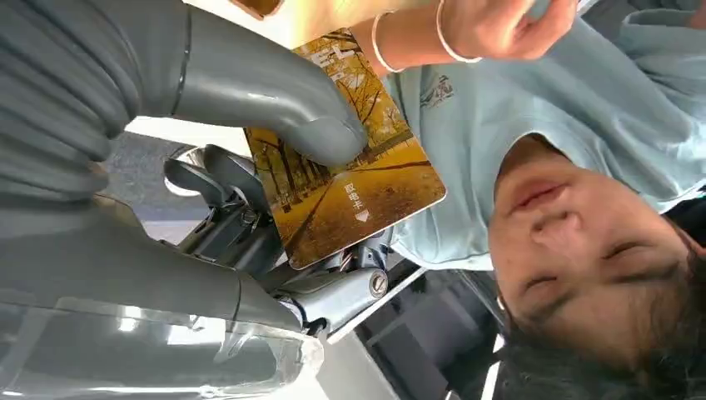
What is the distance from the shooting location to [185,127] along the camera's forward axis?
47.3cm
